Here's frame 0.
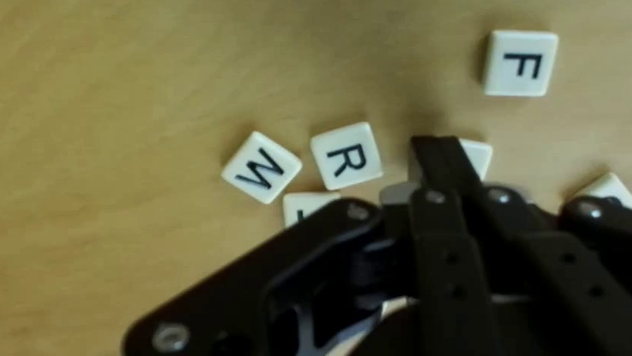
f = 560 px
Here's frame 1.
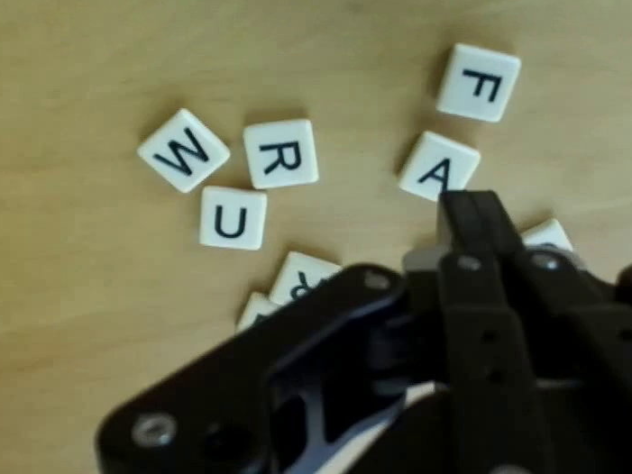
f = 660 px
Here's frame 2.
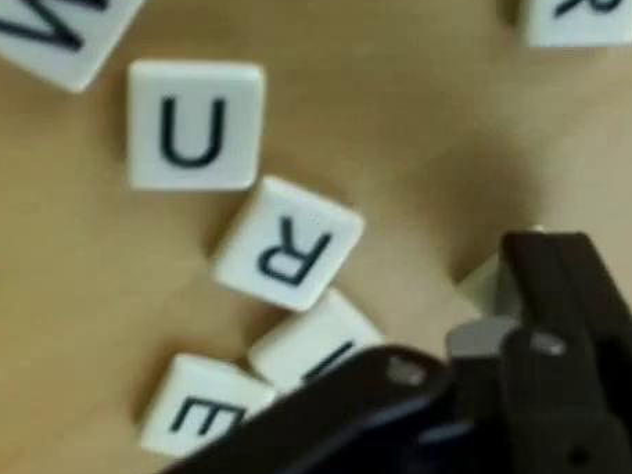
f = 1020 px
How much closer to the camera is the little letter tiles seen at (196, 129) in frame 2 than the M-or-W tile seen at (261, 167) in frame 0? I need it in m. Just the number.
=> 0.026
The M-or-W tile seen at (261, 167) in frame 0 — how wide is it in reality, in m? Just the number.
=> 0.019
